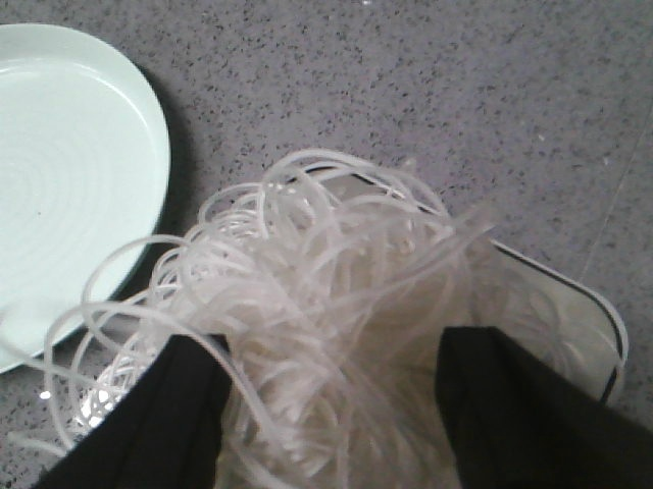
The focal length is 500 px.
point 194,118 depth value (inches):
10.1
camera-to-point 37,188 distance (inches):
9.5
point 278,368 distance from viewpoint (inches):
4.8
